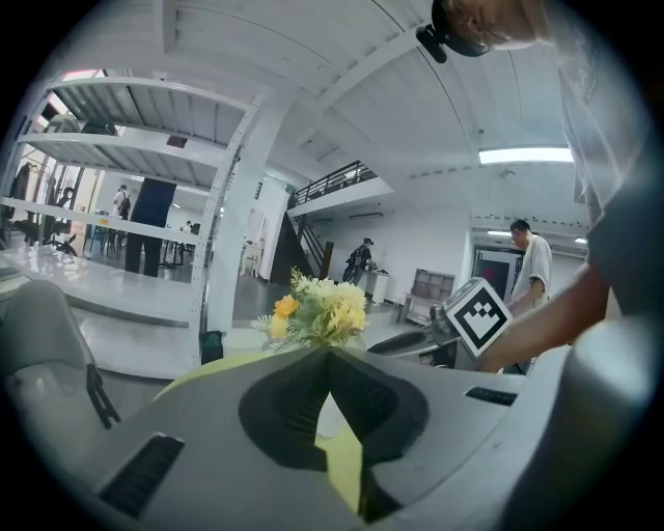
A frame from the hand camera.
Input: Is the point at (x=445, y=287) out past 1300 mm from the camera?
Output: Yes
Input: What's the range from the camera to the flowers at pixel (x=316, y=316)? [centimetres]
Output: 21.3 cm
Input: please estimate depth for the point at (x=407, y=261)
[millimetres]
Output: 3624 mm
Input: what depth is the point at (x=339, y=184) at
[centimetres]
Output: 474.1 cm
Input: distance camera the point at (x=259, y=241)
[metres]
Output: 3.722 m
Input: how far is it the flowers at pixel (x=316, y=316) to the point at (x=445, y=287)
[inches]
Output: 143.3 in
